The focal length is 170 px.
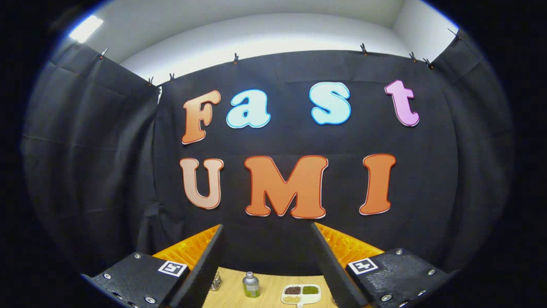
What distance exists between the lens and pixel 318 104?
2.358 feet

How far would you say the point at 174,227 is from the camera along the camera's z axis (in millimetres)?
905

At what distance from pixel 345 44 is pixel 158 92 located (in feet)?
4.77

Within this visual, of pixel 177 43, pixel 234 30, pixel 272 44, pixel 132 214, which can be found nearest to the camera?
pixel 132 214

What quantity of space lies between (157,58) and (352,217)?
2328 millimetres

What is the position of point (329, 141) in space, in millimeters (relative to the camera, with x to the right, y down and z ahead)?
(235, -60, 685)

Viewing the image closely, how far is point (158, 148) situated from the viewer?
95.1 centimetres

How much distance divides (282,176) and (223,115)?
1.573 ft

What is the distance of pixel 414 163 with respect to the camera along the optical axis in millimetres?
568

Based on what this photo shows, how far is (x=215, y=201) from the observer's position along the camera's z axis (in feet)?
2.63

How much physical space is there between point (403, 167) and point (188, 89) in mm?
1348

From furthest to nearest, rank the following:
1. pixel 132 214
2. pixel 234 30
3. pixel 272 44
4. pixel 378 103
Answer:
pixel 234 30 → pixel 272 44 → pixel 132 214 → pixel 378 103

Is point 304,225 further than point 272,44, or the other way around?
point 272,44

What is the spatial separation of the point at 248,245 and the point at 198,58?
1.59 m

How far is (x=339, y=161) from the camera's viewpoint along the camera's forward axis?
0.66 m

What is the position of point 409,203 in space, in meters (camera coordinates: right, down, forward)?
(0.614, 0.249, 0.551)

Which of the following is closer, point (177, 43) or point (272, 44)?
point (272, 44)

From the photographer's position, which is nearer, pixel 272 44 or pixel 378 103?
pixel 378 103

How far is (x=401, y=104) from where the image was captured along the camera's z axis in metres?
0.61

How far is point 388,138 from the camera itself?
0.62 m

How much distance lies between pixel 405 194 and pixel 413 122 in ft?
1.24

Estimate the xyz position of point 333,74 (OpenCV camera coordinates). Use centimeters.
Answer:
(30.3, -45.8, 72.7)

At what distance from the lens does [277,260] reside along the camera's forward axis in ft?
2.23
